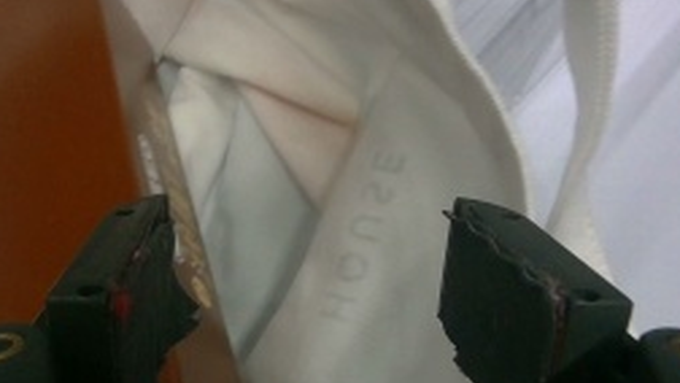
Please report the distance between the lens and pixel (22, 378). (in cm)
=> 5.9 cm
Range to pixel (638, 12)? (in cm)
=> 27.7 cm
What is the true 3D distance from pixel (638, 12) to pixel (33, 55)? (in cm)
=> 24.8 cm
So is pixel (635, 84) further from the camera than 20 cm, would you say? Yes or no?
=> yes
